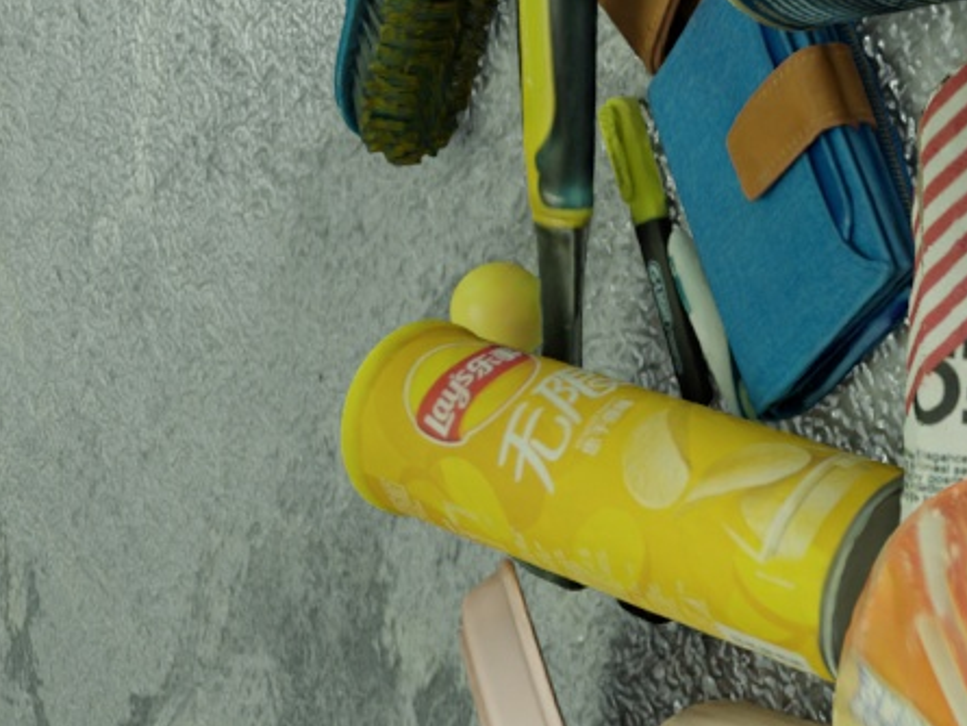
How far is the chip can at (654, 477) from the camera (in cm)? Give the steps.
Opposite edges: (352, 381), (867, 576)
Physical size parallel to the image plane: about 17.9 cm
Size in pixels = sqrt((867 - 352)^2 + (576 - 381)^2) = 551 px
Focal length: about 1990 px
Depth = focal length * physical size / size in pixels = 1990 * 17.9 / 551 = 64.6 cm
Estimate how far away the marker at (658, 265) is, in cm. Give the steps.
Opposite edges: (617, 97), (701, 404)
Physical size parallel to the image plane: about 11.6 cm
Size in pixels = sqrt((701 - 617)^2 + (404 - 97)^2) = 318 px
Depth = focal length * physical size / size in pixels = 1990 * 11.6 / 318 = 72.6 cm
